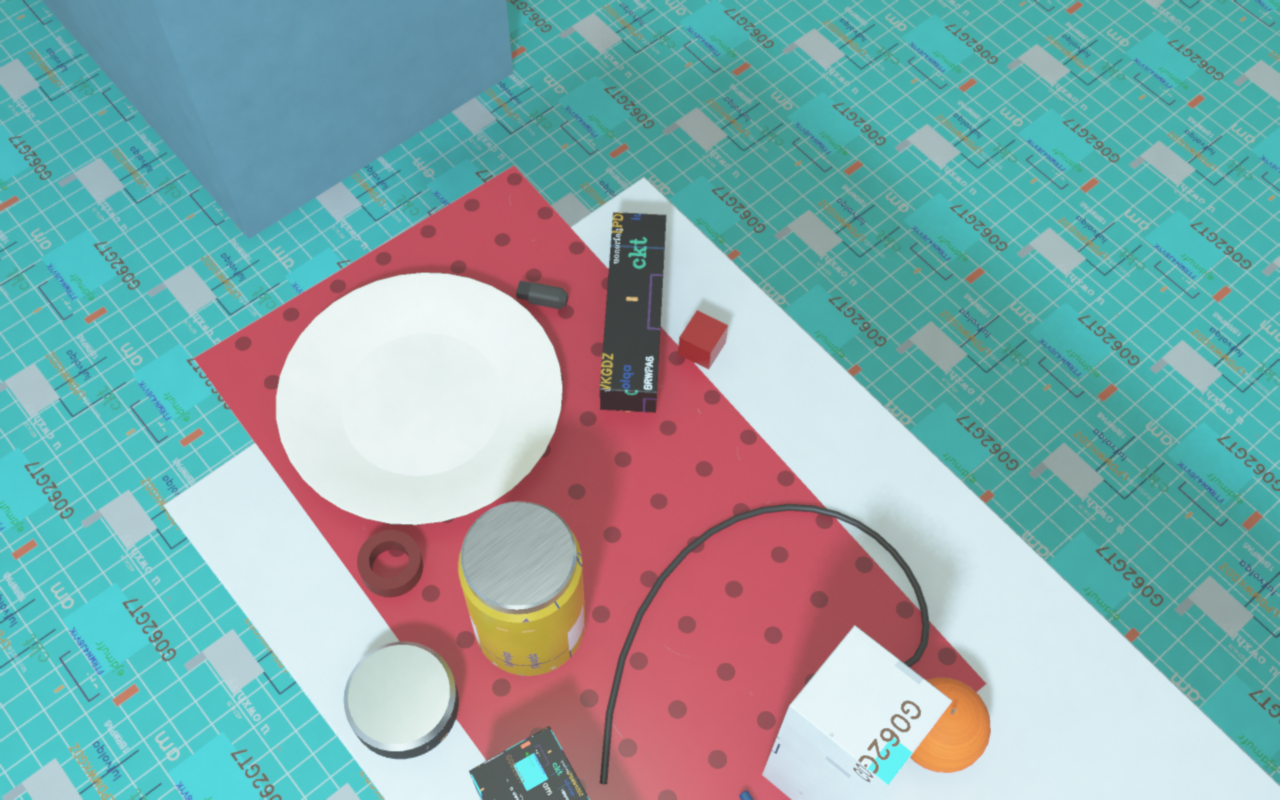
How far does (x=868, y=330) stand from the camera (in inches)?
89.79

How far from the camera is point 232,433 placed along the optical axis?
217.8 cm

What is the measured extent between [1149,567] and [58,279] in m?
1.778

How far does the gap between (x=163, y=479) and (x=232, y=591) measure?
1.072 m

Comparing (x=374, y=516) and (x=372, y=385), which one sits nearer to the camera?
(x=374, y=516)

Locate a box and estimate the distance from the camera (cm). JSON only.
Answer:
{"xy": [633, 313], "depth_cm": 122.6}

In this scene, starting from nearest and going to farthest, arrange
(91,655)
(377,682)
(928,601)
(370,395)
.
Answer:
(377,682), (928,601), (370,395), (91,655)

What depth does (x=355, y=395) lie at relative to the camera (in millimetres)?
1223

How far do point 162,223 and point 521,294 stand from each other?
1.313 meters

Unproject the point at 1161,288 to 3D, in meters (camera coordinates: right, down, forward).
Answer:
(0.861, -0.184, 2.327)

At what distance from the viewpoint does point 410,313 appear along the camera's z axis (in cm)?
125.6

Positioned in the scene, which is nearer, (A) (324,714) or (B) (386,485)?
(A) (324,714)

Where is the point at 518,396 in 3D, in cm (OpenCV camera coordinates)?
(-10.5, -0.3, 122.0)

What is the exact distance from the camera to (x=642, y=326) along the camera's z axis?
1.220 m

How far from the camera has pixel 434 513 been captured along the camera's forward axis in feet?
3.791

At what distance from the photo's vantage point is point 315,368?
1.224 metres

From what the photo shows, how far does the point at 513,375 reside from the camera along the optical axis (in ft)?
4.036

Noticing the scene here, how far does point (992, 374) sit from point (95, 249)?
1.481 m
